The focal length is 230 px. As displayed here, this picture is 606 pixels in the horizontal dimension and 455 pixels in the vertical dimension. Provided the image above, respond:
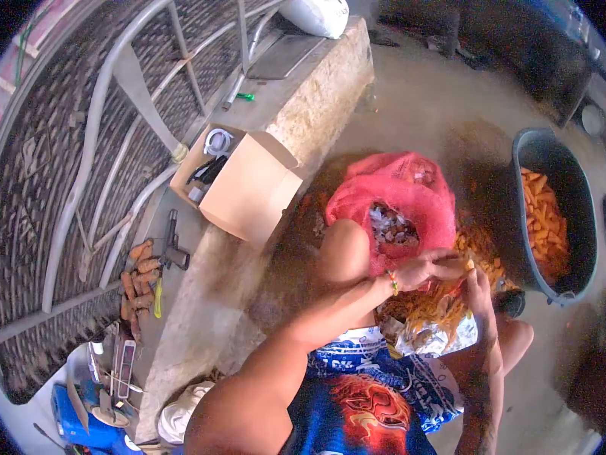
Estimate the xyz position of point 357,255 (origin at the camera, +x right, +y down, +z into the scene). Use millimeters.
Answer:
(116, 59, 485)

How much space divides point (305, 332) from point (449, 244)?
1.737 feet

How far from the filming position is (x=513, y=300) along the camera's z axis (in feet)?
2.16

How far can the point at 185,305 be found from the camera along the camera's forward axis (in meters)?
0.70

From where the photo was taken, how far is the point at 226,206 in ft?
2.04

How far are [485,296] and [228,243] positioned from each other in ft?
2.47

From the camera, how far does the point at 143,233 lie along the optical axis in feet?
2.33

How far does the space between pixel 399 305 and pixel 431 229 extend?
11.94 inches

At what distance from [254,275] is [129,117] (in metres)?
0.76

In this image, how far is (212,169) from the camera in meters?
0.72

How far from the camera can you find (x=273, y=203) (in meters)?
0.73

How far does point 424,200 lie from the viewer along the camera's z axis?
0.64 meters

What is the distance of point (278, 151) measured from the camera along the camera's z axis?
68.9 centimetres

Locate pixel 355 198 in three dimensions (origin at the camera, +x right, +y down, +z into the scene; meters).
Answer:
(0.165, -0.091, 0.718)

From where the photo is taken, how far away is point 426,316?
2.287 ft

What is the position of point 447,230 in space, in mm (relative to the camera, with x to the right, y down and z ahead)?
(443, 3, 613)
